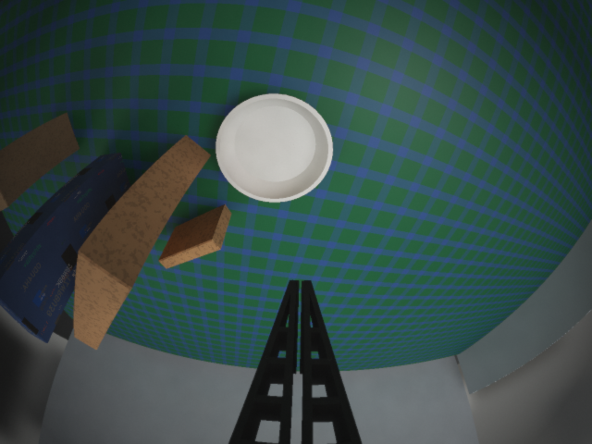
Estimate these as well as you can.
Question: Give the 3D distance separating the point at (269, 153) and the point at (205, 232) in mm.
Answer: about 72 mm

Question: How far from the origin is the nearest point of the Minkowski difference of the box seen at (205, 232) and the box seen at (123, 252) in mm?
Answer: about 14 mm

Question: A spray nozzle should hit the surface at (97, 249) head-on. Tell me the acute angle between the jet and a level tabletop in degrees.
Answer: about 0°

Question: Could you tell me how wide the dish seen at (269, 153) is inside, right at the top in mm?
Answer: about 69 mm

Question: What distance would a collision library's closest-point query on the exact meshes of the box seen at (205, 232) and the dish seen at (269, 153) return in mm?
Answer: about 26 mm

